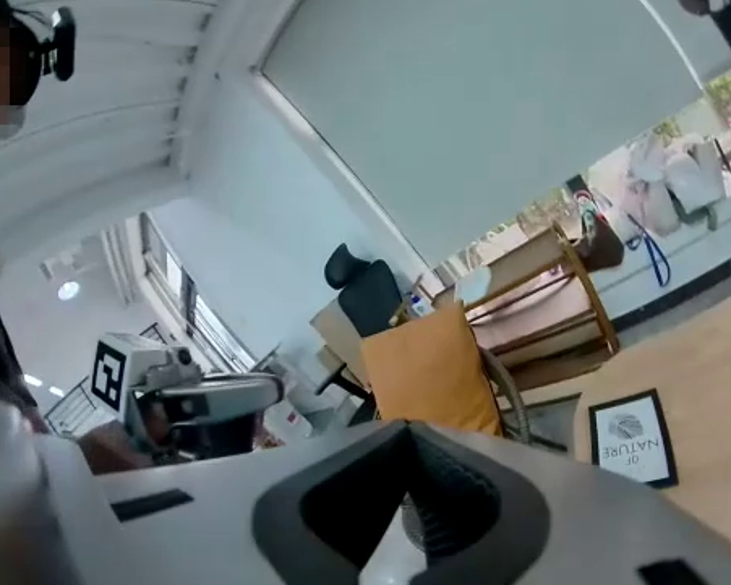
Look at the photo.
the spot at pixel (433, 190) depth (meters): 1.2
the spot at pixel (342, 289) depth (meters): 1.5
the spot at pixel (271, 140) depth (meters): 1.3
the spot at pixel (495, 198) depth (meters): 1.1
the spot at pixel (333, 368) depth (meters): 2.1
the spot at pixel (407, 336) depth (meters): 0.7
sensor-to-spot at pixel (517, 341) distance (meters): 0.8
